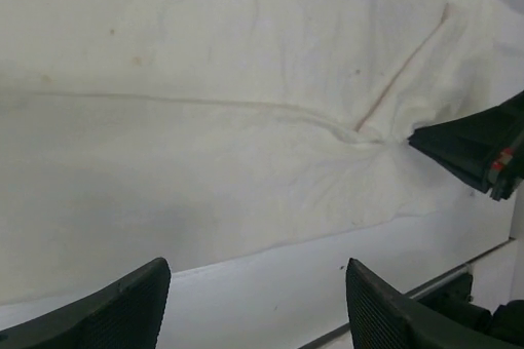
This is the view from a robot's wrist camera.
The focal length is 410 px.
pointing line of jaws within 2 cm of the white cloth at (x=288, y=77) No.
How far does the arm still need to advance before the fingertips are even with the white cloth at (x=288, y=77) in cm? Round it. 20 cm.
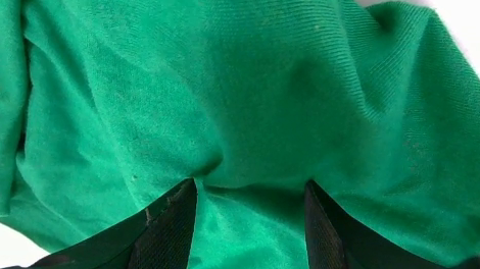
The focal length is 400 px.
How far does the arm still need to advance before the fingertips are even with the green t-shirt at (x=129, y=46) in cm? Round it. 2 cm.
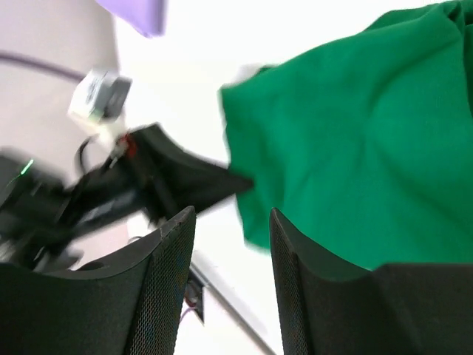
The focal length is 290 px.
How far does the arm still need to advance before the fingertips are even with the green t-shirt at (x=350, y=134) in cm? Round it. 10 cm.
